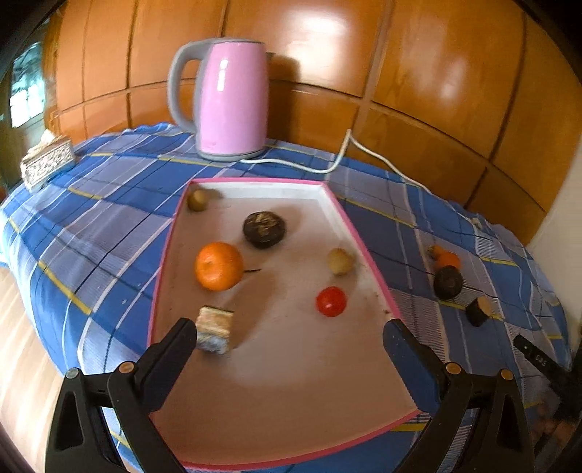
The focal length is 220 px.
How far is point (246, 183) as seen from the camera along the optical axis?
28.7cm

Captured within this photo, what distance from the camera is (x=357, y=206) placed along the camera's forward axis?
1.137ft

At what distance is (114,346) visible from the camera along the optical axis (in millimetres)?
132

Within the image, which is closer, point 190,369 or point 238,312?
point 190,369

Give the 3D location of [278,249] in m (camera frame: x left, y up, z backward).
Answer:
(0.011, 0.004, -0.238)

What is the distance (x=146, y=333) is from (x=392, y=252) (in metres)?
0.299

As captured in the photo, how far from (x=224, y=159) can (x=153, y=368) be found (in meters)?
0.390

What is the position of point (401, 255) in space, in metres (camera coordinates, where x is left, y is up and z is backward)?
(-0.156, -0.003, -0.281)

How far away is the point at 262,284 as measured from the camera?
0.662 ft

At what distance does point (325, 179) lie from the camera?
39.1 centimetres

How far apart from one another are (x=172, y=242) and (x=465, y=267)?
43.1cm

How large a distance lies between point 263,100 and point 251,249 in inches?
11.98

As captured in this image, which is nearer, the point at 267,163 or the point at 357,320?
the point at 357,320

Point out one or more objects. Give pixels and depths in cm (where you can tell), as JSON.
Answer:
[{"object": "red tomato", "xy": [331, 301], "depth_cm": 17.6}, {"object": "pink-rimmed white tray", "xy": [254, 180], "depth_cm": 28.7}, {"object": "dark round fruit", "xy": [264, 229], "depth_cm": 22.2}, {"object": "striped block", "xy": [214, 329], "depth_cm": 13.3}, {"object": "pink kettle", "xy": [233, 98], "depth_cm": 30.8}, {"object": "patterned tissue box", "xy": [46, 164]}]

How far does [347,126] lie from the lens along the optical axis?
1.530 feet

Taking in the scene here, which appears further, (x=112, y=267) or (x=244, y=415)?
(x=112, y=267)

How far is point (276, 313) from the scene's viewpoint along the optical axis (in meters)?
0.183

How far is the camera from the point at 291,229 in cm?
26.4
